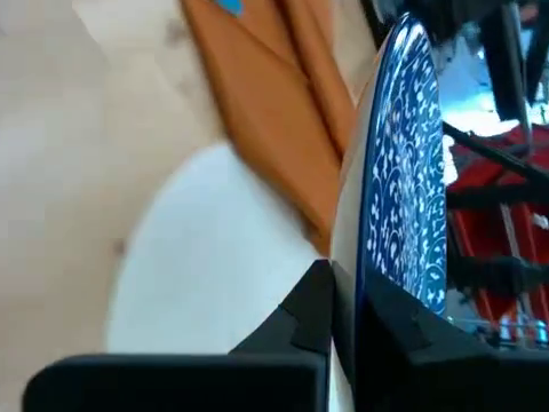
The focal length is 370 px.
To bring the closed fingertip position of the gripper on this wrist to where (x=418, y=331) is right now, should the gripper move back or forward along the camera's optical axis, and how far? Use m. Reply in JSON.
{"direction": "back", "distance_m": 0.047}

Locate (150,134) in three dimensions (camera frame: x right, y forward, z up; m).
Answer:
(-0.091, 0.282, 0.053)

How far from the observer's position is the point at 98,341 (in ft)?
0.78

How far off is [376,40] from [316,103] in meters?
0.29

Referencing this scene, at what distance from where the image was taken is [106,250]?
0.25m

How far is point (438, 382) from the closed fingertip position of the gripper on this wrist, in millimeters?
65

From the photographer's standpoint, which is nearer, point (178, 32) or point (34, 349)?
point (34, 349)

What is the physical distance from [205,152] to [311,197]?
0.485ft

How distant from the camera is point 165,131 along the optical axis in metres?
0.29

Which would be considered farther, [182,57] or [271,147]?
[271,147]

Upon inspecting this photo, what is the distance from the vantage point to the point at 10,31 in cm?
21.7

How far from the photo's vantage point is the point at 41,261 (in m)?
0.22

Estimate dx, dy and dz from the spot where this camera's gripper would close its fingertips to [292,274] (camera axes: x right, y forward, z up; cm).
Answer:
(0.1, 29.1, -5.3)

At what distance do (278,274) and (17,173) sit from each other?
23.9 centimetres

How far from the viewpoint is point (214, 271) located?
314mm

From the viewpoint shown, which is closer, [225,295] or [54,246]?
[54,246]

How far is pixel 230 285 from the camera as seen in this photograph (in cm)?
32.7

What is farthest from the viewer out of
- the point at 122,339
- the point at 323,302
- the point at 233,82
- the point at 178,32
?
the point at 233,82

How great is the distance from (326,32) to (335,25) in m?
0.04

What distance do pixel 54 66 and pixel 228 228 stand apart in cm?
17.0

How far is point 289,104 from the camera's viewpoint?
1.389 feet

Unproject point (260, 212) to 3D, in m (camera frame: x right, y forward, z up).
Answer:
(-0.013, 0.369, -0.006)

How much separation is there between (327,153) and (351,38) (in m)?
0.25

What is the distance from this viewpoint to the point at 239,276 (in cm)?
33.7

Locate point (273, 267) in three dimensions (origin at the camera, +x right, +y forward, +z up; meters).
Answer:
(0.000, 0.376, -0.062)

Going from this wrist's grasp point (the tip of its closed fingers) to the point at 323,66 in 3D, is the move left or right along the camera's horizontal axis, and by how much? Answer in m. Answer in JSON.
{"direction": "right", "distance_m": 0.042}

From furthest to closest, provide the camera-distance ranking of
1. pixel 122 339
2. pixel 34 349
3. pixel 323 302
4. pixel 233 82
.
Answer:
1. pixel 233 82
2. pixel 122 339
3. pixel 34 349
4. pixel 323 302
